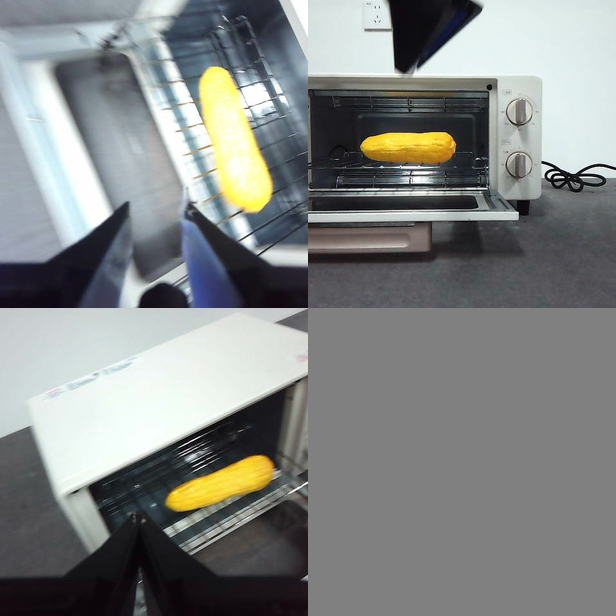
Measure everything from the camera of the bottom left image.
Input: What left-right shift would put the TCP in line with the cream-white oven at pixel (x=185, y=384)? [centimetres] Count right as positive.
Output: 5.4
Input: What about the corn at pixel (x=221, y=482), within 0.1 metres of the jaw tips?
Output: No
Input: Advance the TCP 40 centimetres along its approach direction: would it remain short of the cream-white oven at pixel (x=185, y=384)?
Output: No
